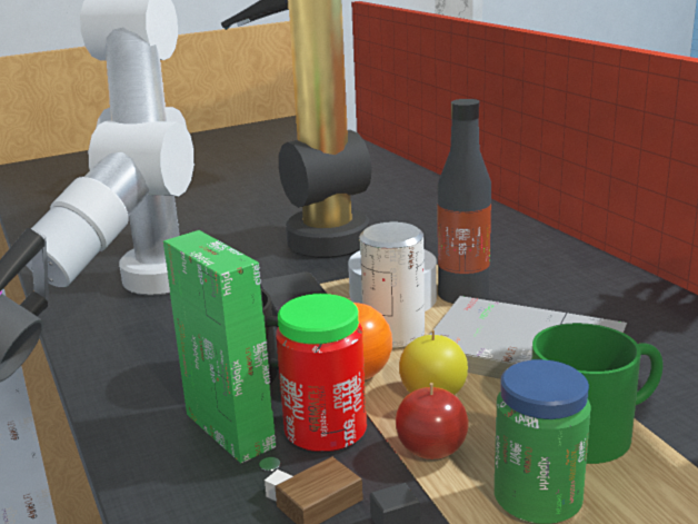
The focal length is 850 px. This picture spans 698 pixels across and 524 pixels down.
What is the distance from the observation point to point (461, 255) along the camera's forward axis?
0.97 m

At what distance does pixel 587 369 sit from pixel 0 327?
20.43 inches

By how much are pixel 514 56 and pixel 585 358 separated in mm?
775

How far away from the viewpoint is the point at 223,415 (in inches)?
29.00

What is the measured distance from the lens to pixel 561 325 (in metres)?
0.76

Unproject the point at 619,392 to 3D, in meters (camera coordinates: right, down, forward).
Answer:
(0.217, 0.104, 0.695)

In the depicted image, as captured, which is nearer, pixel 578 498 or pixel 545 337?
pixel 578 498

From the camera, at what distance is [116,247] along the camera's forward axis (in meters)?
1.22

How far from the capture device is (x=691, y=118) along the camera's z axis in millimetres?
1119

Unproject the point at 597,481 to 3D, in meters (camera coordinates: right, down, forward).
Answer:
(0.200, 0.177, 0.698)

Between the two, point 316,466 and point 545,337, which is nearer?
point 316,466

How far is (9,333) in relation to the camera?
2.371ft

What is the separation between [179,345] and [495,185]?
0.90 m

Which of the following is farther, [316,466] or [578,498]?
[316,466]

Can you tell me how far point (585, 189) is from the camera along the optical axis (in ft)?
4.37

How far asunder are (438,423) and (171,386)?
0.30 metres

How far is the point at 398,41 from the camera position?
174.2 cm

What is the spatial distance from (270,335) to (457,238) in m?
0.25

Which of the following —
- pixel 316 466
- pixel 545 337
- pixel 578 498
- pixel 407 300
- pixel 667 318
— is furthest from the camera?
pixel 667 318

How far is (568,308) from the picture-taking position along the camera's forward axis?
38.64 inches

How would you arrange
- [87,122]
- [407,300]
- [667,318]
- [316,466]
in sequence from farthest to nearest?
[87,122] > [667,318] > [407,300] > [316,466]

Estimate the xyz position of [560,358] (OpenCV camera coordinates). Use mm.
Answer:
(189, 87, 772)

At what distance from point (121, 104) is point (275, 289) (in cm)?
28.8
